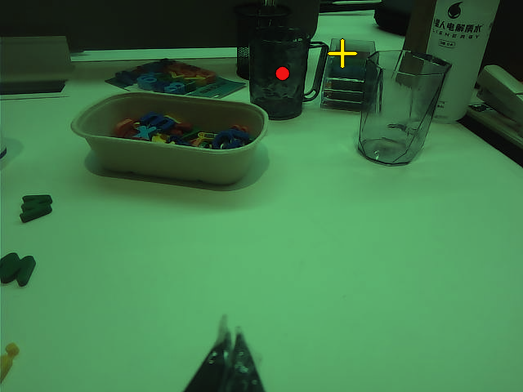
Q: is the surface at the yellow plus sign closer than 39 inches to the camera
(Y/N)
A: Y
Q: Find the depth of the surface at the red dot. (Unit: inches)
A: Approximately 17.7 inches.
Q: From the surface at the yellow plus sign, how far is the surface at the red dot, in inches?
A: Around 7.0 inches, point to point.
